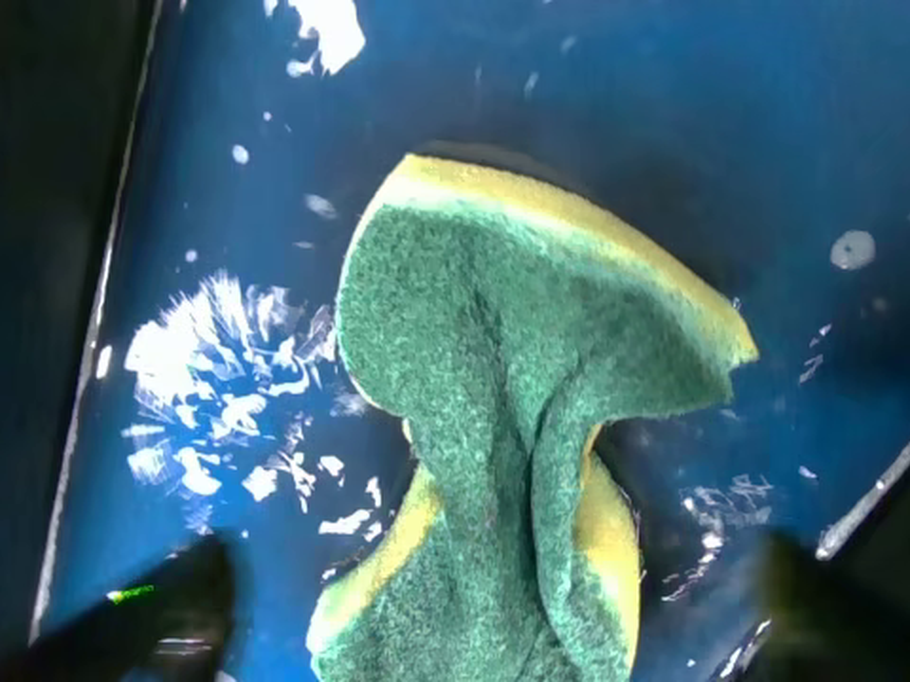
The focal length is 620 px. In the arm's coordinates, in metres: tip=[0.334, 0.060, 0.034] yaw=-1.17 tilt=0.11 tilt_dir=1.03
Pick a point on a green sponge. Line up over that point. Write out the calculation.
Green sponge: pixel (531, 330)
Going straight down, the gripper lands at: (497, 520)
Gap right in the picture: about 0.005 m
Gap up in the picture: about 0.034 m
Picture right, in the arm's axes = (cos(yaw), sin(yaw)) = (cos(-1.17), sin(-1.17)) = (0.390, -0.921)
Picture up, in the arm's axes = (-sin(yaw), cos(yaw)) = (0.921, 0.390)
Move = gap right * picture right + gap up * picture up = 0.005 * (0.390, -0.921) + 0.034 * (0.921, 0.390) = (0.033, 0.009) m
Target = tip + move = (0.334, 0.060) + (0.033, 0.009) = (0.367, 0.069) m
Distance to move = sqrt(0.033^2 + 0.009^2) = 0.034 m
Already lined up (within 0.02 m)? 0.034 >= 0.02, so no
